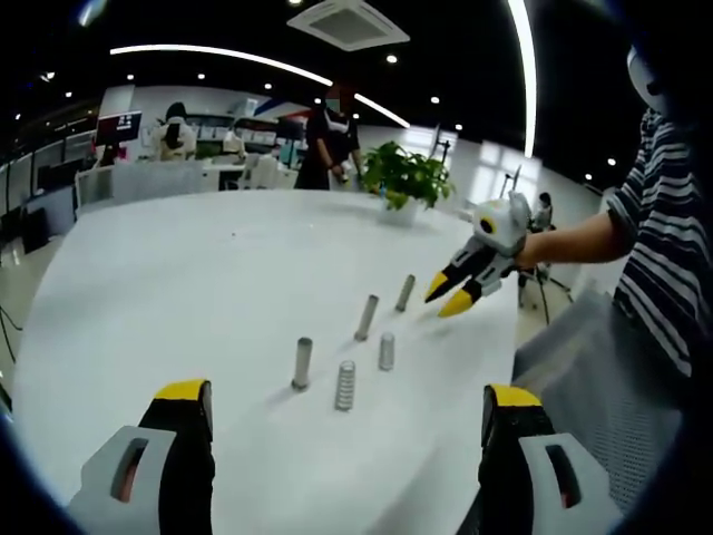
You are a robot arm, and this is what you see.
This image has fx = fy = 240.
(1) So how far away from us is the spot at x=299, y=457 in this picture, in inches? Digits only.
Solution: 5.3
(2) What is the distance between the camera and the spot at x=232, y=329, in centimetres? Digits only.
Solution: 23.9
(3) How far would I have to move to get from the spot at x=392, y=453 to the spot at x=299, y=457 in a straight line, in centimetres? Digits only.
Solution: 7.5
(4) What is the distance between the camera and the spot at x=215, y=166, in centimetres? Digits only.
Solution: 231.5
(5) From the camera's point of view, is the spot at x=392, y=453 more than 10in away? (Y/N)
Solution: N
